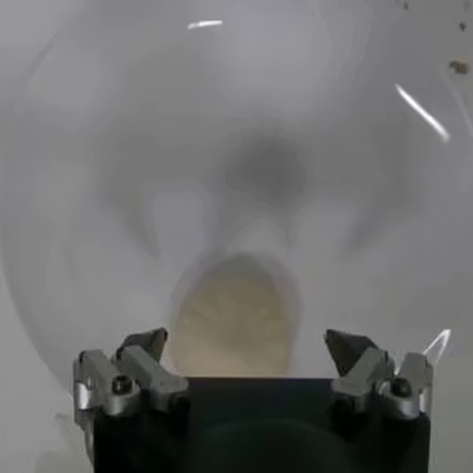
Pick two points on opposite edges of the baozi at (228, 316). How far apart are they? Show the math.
True span ≈ 8.0 cm
Edges: (176, 316), (293, 316)
Span in the image = 293 - 176 = 117 px
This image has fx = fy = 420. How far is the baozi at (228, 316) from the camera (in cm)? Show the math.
Depth = focal length · true span / span in the image = 420 · 8.0 / 117 = 28.7 cm
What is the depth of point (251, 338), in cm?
28.7
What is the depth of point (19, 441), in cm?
27.9
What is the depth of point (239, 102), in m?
0.28
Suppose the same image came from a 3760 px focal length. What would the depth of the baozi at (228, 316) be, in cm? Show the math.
Depth = focal length · true span / span in the image = 3760 · 8.0 / 117 = 257.1 cm
